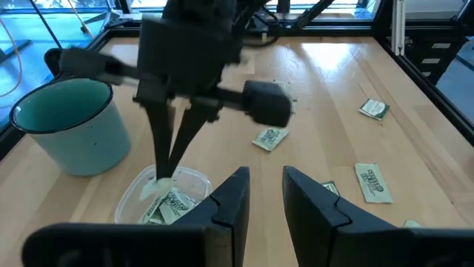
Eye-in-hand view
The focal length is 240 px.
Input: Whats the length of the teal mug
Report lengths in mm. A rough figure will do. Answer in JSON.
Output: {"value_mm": 132}
